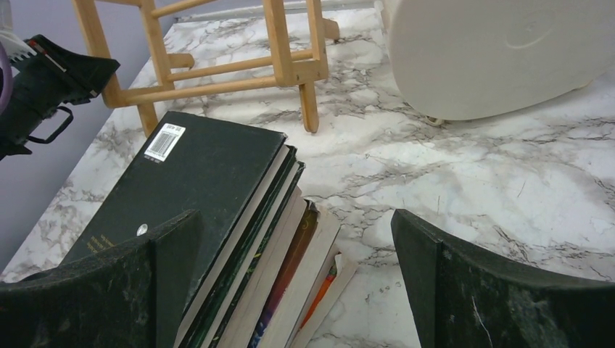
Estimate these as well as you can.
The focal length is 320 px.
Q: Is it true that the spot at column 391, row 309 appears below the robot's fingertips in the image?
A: Yes
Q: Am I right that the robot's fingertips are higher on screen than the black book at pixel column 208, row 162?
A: No
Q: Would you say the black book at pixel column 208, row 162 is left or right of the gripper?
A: Left
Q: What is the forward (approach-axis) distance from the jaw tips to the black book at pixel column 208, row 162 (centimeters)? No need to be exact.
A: Approximately 6 centimeters
